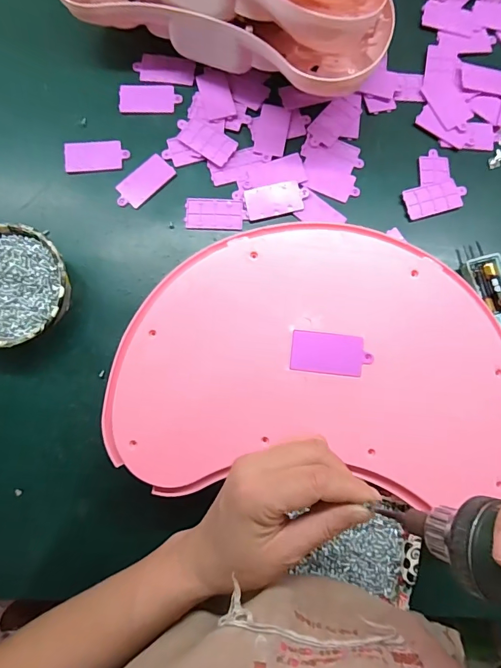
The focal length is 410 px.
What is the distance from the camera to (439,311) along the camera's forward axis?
1.161 feet

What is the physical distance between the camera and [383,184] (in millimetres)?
448

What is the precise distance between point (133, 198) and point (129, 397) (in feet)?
0.720

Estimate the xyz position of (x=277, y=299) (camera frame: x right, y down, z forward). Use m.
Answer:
(0.023, -0.029, 0.344)

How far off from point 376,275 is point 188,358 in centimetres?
17.6

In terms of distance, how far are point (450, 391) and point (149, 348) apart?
0.851 ft

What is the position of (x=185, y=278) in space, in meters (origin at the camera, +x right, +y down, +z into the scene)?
(-0.055, -0.048, 0.347)

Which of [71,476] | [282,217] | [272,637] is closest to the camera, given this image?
[272,637]

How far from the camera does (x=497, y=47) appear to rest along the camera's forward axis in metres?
0.480

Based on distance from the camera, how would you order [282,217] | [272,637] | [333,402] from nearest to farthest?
[272,637], [333,402], [282,217]

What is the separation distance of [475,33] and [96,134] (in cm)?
45.8

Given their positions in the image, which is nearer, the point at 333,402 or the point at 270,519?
the point at 270,519

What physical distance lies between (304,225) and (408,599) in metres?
0.329

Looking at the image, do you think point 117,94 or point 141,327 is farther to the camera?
point 117,94

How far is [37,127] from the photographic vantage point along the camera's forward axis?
446 mm

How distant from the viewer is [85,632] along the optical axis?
0.261 meters

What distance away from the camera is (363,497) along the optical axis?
0.246 m

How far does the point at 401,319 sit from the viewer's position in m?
0.351

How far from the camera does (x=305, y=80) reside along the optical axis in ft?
1.209

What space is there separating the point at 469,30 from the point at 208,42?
1.041 ft

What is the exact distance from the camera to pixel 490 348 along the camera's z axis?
0.349 meters

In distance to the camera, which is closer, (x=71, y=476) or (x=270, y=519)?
(x=270, y=519)

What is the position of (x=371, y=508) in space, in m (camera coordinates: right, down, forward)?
(0.073, 0.106, 0.247)
